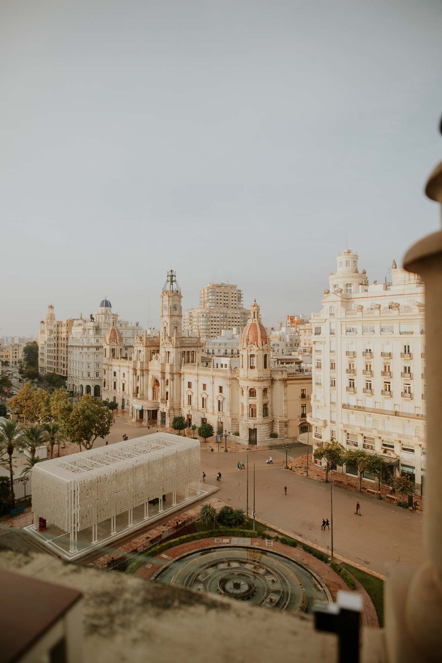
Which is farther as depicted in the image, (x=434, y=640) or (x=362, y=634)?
(x=362, y=634)

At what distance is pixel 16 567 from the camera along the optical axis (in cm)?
539

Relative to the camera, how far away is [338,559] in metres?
22.3

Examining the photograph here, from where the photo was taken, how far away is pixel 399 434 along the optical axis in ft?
110

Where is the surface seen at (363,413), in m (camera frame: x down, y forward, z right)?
(7.61, 36.03, 13.13)

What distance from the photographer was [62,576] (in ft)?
17.1

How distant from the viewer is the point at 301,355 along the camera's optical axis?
6762cm

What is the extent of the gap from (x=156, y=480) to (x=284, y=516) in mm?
9536

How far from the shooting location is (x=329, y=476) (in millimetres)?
37000

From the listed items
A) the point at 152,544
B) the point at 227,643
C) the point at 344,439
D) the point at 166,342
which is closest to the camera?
the point at 227,643

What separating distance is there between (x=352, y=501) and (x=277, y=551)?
34.6ft

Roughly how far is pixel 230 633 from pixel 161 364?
58.3 m

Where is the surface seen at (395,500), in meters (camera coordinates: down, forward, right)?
(13.49, 31.11, 13.93)

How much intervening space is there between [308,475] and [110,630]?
35.2 meters

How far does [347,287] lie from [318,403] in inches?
565

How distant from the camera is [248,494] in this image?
3250cm

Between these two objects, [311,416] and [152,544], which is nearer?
[152,544]

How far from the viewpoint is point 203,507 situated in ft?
86.7

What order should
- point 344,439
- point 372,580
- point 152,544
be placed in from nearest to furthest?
point 372,580 → point 152,544 → point 344,439

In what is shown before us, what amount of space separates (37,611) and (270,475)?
3557cm

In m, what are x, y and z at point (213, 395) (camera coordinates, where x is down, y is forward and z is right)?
(8.86, 54.06, -1.05)

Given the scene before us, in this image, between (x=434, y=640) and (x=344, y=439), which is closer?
(x=434, y=640)

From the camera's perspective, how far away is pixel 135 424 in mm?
60875
